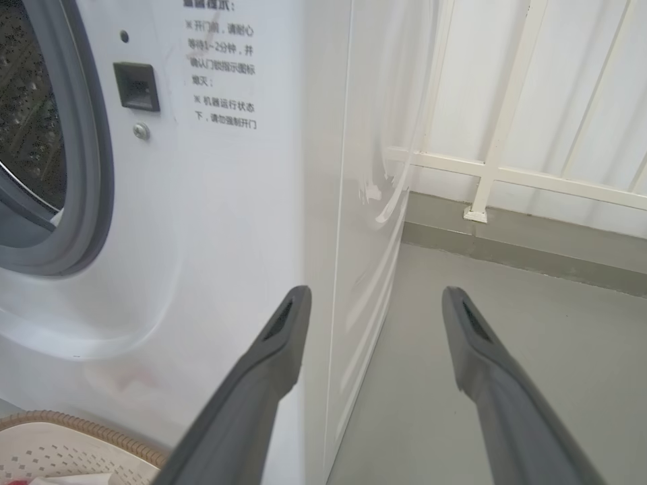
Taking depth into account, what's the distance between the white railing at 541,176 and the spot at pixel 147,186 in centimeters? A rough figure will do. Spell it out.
one hundred eight centimetres
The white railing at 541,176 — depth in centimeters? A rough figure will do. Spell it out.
ninety-five centimetres
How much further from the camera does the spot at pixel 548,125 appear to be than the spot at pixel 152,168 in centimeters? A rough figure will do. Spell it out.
seventy-five centimetres
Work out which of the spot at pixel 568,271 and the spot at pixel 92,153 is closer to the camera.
the spot at pixel 92,153
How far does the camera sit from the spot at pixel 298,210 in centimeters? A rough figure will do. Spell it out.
sixteen centimetres
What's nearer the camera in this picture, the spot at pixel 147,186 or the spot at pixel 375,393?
the spot at pixel 147,186
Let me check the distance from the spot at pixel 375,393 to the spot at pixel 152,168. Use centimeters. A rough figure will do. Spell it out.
fifty centimetres
